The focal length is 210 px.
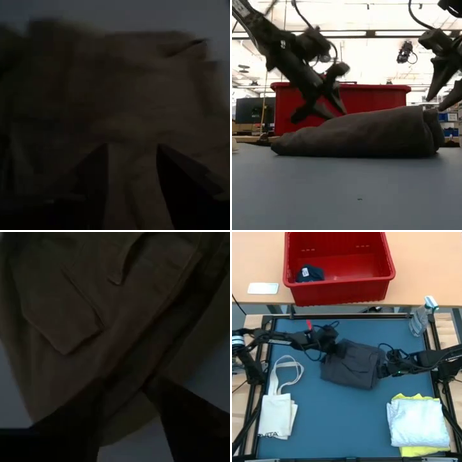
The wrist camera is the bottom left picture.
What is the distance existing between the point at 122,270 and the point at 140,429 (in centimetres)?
15.2

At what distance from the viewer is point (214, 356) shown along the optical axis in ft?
0.579

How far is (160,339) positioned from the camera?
0.172 meters

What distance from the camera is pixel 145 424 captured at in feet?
0.660

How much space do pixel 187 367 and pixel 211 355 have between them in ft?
0.084

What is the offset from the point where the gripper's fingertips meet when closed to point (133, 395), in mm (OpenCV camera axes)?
(7, 22, 68)

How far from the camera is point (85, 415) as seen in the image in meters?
0.064

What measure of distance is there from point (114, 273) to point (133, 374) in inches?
3.72

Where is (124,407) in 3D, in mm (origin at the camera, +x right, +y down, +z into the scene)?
(9, 53, 180)

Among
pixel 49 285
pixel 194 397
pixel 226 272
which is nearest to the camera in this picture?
pixel 194 397

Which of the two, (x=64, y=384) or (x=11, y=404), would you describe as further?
(x=11, y=404)

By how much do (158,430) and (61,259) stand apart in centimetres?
20.5

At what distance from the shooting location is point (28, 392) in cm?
23.5

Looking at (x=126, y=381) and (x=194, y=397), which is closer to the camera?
(x=194, y=397)

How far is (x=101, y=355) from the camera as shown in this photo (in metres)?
0.184

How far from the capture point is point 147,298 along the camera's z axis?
0.568 feet

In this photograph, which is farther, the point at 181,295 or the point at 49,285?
the point at 49,285

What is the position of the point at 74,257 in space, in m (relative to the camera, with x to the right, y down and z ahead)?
(-0.044, -0.096, 0.221)

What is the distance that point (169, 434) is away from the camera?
89 mm

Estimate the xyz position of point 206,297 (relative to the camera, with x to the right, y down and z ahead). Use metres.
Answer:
(0.072, -0.039, 0.165)

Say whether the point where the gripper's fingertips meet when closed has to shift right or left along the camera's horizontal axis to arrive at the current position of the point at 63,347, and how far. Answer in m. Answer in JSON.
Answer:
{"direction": "left", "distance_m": 0.061}

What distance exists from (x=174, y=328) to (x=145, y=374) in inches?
1.79

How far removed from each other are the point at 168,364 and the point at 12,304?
0.658ft

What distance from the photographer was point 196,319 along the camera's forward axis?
0.165 meters

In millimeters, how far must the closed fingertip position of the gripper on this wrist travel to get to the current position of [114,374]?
74

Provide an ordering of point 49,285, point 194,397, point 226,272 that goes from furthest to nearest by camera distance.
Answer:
1. point 49,285
2. point 226,272
3. point 194,397

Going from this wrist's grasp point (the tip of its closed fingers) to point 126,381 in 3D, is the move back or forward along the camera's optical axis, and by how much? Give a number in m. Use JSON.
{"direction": "forward", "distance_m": 0.069}
